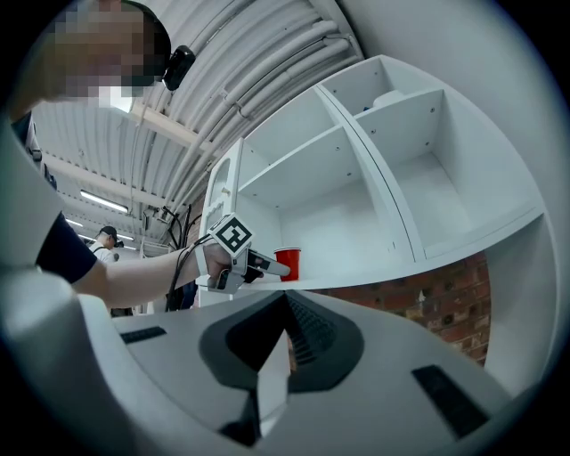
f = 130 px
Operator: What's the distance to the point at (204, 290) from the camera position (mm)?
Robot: 493 millimetres
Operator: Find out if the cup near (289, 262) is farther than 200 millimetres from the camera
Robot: yep
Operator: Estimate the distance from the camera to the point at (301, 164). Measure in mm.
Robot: 367 millimetres
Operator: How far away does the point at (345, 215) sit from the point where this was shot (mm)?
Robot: 448 millimetres
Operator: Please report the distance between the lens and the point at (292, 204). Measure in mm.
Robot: 573 millimetres
